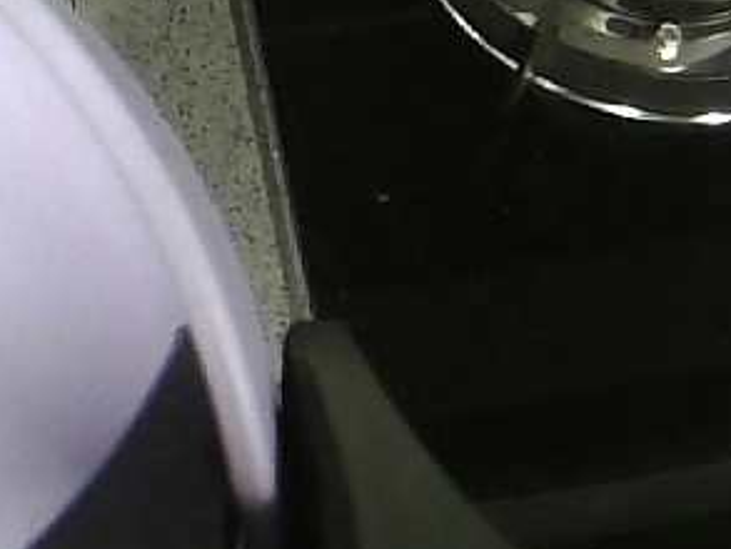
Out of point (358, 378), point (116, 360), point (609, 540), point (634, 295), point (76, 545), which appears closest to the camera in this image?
point (76, 545)

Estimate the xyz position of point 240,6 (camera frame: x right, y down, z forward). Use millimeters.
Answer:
(-43, -92, 416)

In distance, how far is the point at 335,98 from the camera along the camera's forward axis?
402 millimetres

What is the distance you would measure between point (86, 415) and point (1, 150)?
0.03 meters

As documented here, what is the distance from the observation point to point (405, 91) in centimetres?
40.4

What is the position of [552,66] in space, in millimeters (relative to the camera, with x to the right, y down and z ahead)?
(61, -68, 402)

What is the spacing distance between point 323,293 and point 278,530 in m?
0.28

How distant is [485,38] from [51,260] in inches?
11.30

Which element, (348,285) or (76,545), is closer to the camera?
(76,545)

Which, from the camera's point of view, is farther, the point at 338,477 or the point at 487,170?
the point at 487,170

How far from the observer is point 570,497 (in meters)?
0.36

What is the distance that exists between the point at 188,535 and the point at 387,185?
314 mm

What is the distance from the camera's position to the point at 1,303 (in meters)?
0.14

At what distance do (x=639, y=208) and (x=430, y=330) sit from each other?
0.08 meters

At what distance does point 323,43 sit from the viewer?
0.41 m

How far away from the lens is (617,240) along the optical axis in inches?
15.33

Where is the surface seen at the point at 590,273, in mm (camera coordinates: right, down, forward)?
(68, -1, 385)

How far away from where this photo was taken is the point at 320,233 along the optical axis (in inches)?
15.17

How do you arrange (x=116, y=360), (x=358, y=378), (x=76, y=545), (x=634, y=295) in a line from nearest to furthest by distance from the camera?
(x=76, y=545), (x=358, y=378), (x=116, y=360), (x=634, y=295)

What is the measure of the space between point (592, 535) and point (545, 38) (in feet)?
0.47

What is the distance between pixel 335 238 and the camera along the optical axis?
38.5 cm

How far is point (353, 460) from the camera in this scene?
0.09 meters

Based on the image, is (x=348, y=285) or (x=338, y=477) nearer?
(x=338, y=477)
